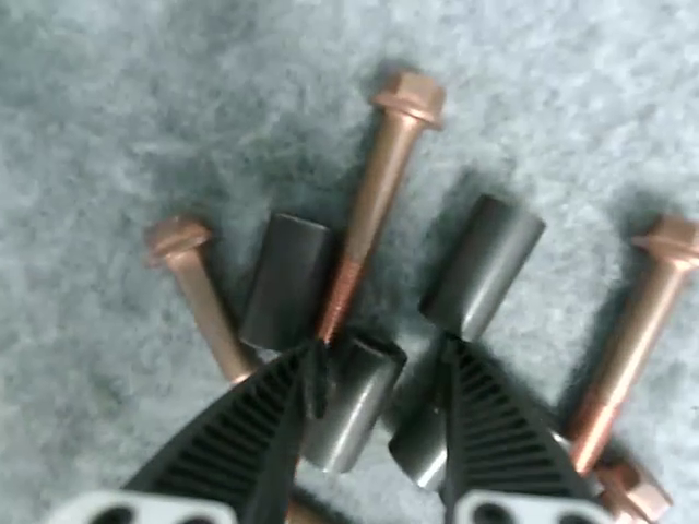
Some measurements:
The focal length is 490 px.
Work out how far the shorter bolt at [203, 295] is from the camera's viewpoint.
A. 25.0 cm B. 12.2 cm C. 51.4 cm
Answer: B.
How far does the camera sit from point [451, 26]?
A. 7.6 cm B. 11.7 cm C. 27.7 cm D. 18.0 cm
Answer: B.
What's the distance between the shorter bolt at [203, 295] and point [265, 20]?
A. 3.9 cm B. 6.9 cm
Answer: B.
